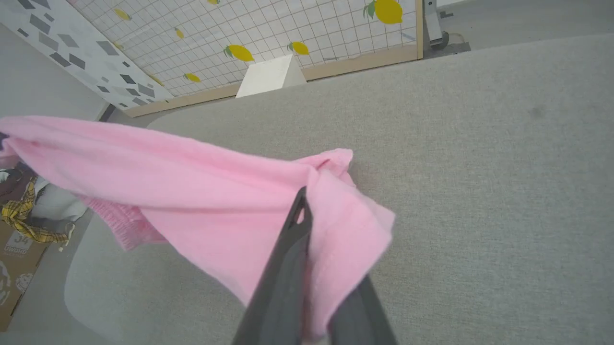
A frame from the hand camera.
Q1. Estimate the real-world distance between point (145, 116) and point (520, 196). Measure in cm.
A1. 182.0 centimetres

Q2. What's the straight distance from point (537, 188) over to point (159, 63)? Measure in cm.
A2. 137.0 centimetres

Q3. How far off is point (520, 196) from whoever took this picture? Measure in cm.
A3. 23.1 centimetres

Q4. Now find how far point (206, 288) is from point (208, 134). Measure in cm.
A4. 29.7 centimetres

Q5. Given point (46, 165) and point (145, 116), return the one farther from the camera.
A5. Point (145, 116)

